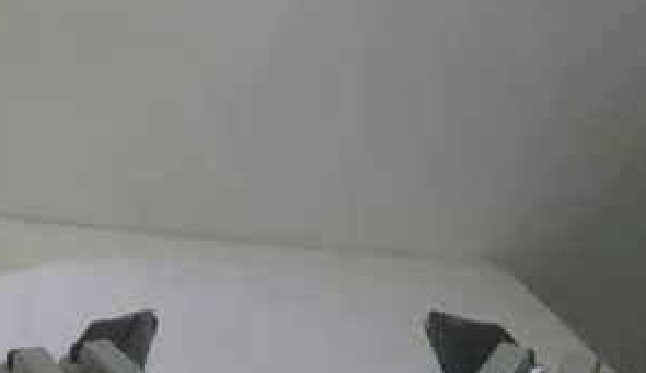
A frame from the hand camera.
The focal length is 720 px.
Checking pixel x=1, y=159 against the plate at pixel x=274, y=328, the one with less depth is the plate at pixel x=274, y=328.
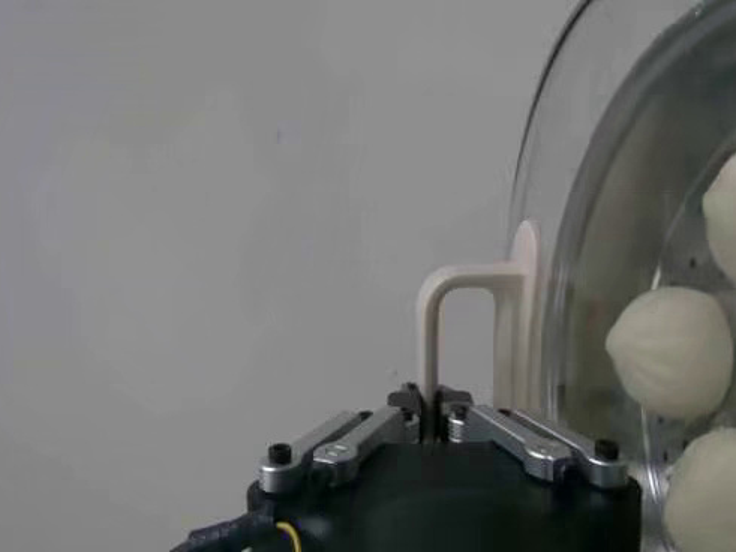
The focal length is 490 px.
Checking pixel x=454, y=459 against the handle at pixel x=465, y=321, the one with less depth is pixel x=454, y=459.
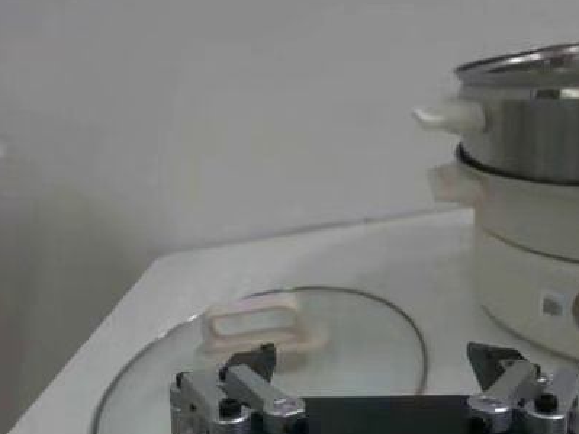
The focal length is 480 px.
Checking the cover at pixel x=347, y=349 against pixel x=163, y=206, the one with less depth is the cover at pixel x=347, y=349.
